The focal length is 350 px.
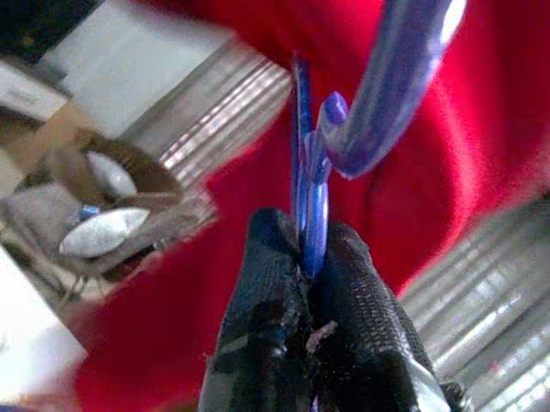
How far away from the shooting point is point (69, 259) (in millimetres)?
1023

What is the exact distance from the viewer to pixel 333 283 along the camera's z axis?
0.066 meters

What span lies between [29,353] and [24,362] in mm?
28

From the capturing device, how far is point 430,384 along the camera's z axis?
0.052 metres

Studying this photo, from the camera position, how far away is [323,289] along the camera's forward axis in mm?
68

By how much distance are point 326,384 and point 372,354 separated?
0.011 meters

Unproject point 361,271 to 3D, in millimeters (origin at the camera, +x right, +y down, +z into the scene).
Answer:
(17, 13, 67)

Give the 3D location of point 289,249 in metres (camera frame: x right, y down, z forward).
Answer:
(0.003, 0.010, 0.071)

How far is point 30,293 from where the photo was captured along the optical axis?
690 millimetres

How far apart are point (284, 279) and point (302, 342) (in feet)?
0.037

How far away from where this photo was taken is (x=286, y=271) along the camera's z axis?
6.5 centimetres

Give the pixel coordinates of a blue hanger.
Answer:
[313,184]

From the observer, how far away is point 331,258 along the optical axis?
0.234 feet

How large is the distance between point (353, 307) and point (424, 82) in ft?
0.122

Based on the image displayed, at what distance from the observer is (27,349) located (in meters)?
0.569
